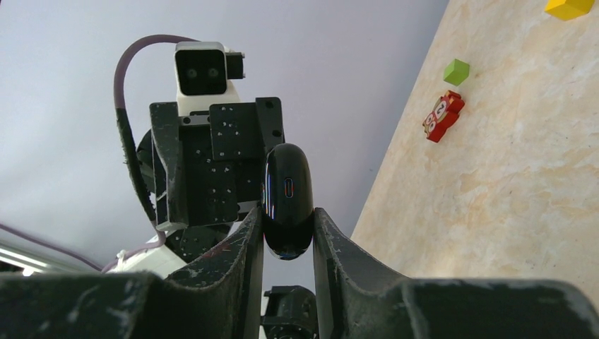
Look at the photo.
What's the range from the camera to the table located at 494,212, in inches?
The camera is 12.0 in from the table located at 494,212.

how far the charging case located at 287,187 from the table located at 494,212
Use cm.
About 26.7 cm.

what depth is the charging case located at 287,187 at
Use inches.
Looks like 5.2 in.

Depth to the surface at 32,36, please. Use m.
Looks like 0.668 m.

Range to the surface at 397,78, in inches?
Its depth is about 28.1 in.

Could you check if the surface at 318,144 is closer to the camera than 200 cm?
Yep

